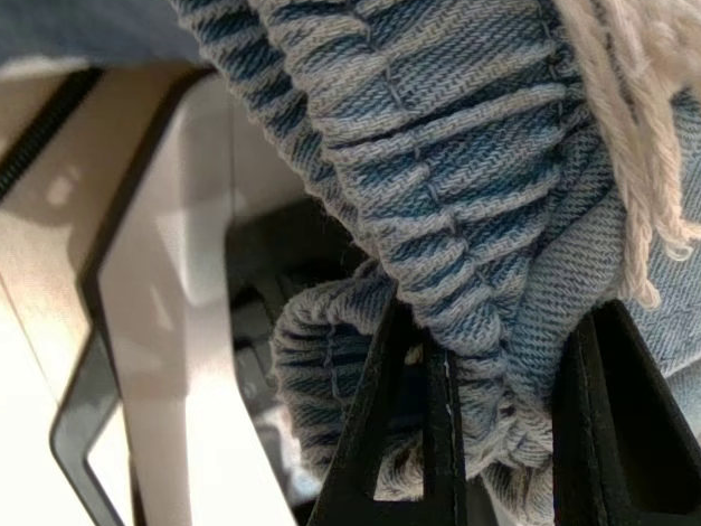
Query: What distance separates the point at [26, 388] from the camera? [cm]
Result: 73.5
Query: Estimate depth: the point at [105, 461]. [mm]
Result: 569
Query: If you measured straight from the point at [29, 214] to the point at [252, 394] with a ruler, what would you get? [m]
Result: 0.281
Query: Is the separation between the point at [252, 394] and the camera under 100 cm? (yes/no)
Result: yes
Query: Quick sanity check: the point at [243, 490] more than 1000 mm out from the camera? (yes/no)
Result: no
